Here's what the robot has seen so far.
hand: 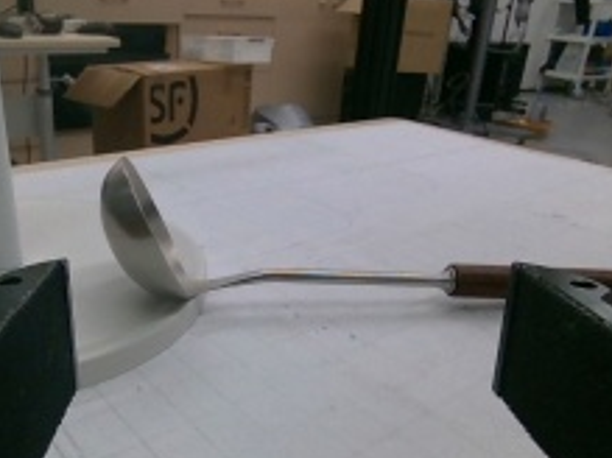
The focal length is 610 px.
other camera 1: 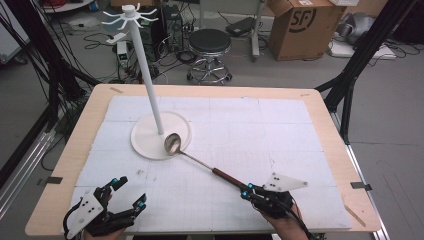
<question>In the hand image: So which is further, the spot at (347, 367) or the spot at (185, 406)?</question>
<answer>spot at (347, 367)</answer>
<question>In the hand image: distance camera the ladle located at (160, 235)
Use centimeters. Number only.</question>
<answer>26.3</answer>
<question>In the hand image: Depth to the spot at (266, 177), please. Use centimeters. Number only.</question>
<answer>51.7</answer>
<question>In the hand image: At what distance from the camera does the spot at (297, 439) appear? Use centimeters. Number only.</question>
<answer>21.7</answer>
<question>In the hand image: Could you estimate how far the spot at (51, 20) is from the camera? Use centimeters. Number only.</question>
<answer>167.4</answer>
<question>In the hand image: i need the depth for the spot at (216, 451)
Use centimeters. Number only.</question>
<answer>20.6</answer>
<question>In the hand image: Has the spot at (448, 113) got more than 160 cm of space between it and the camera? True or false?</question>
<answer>True</answer>
